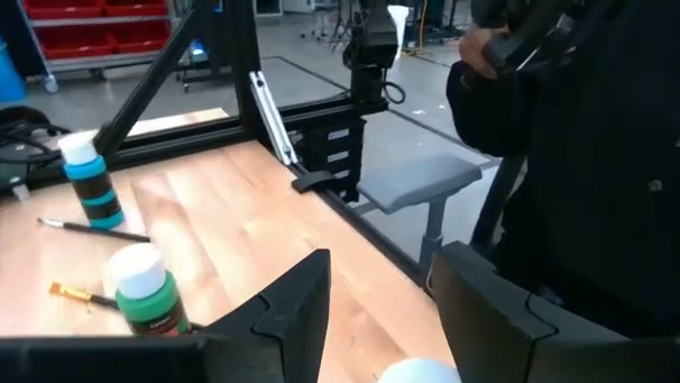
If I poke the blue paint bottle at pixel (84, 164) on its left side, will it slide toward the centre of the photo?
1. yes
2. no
1. yes

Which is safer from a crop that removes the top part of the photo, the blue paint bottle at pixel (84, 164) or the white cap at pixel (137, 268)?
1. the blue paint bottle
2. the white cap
2. the white cap

